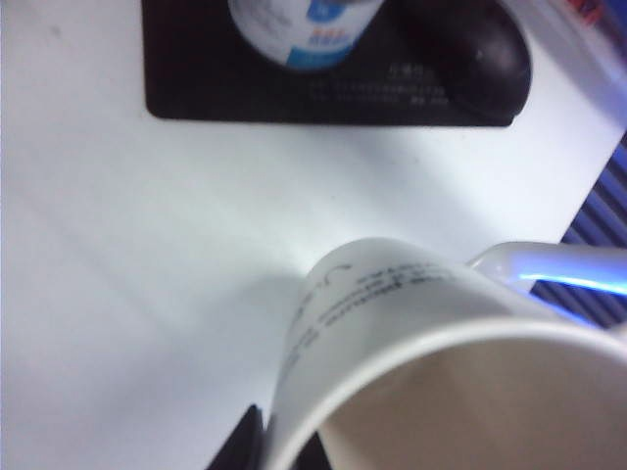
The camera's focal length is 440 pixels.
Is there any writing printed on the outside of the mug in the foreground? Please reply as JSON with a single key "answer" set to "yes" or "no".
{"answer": "yes"}

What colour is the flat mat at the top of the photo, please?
Black

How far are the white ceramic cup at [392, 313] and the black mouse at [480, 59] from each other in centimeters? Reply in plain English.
It comes to 24.7 centimeters.

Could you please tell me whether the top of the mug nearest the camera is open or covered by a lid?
Open

